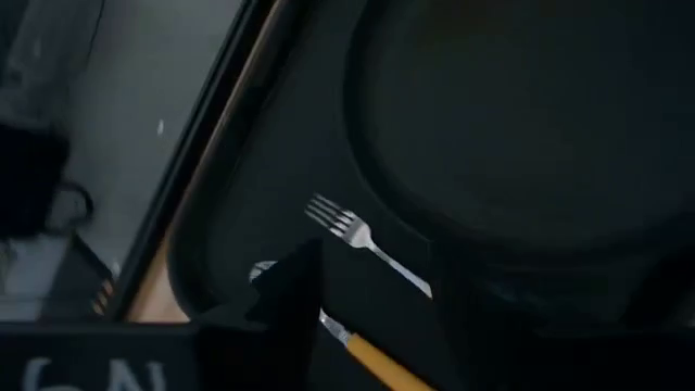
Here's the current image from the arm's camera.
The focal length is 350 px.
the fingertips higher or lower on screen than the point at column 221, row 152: lower
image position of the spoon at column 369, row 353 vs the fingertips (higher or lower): lower
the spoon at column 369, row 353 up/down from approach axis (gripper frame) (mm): down 130
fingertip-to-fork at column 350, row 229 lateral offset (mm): left 11
